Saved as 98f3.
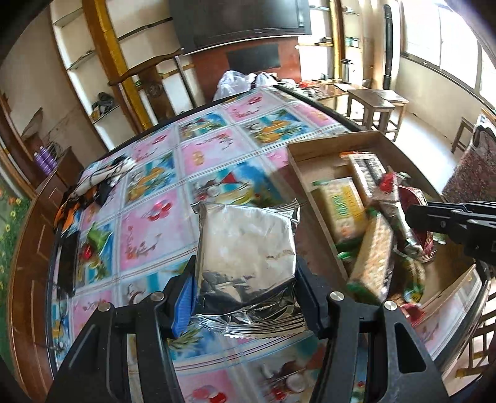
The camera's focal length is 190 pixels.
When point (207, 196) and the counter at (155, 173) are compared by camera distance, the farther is the counter at (155, 173).
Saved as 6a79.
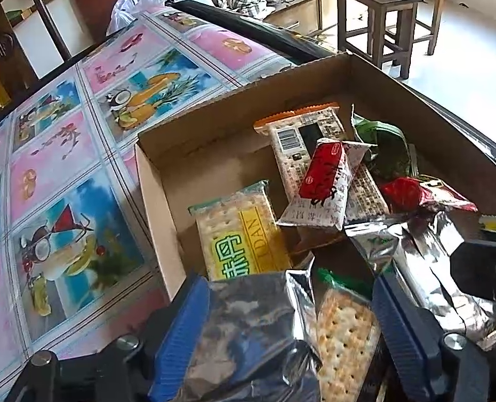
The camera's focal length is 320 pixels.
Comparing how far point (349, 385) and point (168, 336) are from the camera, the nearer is point (168, 336).
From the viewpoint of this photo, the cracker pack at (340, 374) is 121 millimetres away.
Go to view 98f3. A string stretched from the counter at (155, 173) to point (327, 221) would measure 349 millimetres.
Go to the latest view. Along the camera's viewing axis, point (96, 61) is 456 millimetres out.
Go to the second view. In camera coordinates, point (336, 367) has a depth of 123 millimetres.
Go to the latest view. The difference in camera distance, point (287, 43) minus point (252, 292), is 215 millimetres.
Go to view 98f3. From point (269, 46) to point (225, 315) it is 1949 millimetres.
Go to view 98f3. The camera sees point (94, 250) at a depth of 276 millimetres.
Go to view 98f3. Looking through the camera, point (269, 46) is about 1267 millimetres away.
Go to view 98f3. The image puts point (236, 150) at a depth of 368 millimetres.
